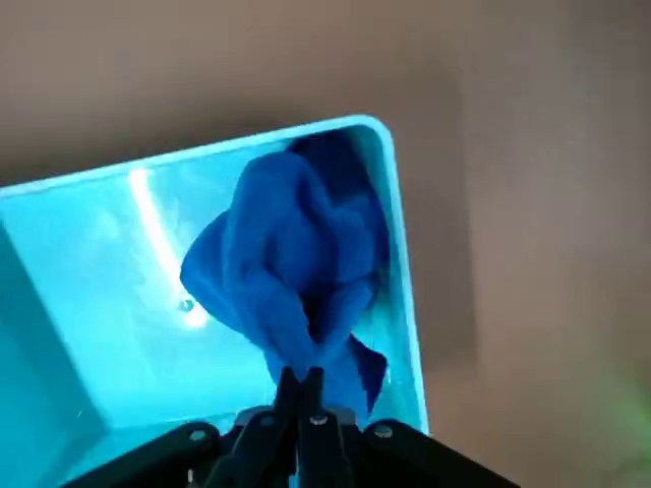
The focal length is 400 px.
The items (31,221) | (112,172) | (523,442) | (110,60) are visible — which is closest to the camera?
(112,172)

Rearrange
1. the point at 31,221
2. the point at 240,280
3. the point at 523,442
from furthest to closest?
the point at 523,442 → the point at 31,221 → the point at 240,280

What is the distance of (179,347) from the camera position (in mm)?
323

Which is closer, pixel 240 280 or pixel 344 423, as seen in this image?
pixel 344 423

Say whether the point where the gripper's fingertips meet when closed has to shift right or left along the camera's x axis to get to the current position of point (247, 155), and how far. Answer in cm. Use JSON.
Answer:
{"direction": "left", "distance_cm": 4.6}

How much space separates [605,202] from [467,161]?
11.0cm

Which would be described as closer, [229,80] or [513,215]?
[229,80]

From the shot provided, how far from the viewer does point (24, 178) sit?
0.901 feet

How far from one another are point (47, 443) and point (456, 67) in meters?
0.428

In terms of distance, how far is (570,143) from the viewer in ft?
0.889

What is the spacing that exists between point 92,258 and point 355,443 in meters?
0.270

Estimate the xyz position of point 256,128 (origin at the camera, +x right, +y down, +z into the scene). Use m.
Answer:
(-0.047, -0.079, 0.265)

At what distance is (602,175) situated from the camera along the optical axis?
279 mm

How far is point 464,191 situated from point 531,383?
0.187 m

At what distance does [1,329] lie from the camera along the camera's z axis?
0.296 m

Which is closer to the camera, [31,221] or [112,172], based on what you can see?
[112,172]

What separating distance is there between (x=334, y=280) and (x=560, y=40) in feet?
0.721

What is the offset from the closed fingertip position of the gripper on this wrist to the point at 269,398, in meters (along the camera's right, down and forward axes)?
(-0.041, 0.077, 0.184)

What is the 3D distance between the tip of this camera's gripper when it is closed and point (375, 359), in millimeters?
47

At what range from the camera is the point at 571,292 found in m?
0.310

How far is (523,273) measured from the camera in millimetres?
304

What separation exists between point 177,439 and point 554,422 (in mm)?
371

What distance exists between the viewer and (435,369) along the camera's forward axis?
33.4cm

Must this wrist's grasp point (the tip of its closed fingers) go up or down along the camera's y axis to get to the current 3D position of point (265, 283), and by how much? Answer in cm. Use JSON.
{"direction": "up", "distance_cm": 4.0}

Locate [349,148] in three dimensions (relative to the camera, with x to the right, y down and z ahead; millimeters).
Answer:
(11, -49, 200)

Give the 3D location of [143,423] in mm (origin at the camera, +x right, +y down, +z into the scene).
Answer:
(-164, 159, 350)

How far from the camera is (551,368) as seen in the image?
0.335m
